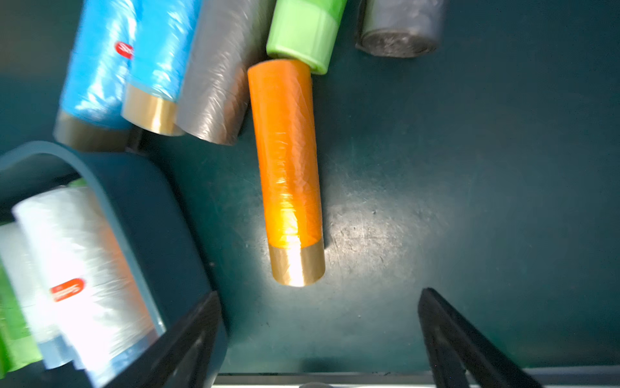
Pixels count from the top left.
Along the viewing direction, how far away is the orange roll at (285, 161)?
Estimated at 151 mm.
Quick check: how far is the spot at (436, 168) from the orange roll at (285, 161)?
Straight line: 115 mm.
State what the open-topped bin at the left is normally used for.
Holding or storing items
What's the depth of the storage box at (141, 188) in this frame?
Maybe 173 mm.
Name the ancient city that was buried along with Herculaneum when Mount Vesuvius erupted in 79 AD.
Pompeii
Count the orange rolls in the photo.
One
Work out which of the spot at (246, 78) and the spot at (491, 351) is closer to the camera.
It's the spot at (491, 351).
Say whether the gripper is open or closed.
The gripper is open.
